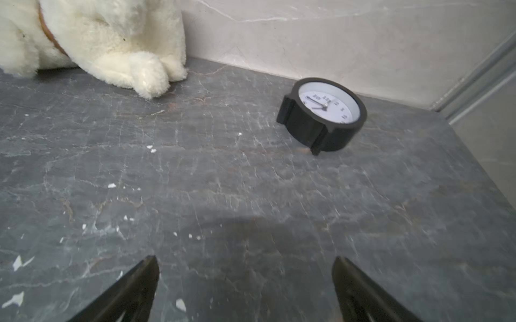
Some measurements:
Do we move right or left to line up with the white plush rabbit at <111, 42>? Left
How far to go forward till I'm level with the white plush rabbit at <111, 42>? 7.6 in
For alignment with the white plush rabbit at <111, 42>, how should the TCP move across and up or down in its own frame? 6.6 in left / 4.4 in up
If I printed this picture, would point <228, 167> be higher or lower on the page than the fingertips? Higher
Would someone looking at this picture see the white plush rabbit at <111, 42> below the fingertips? No
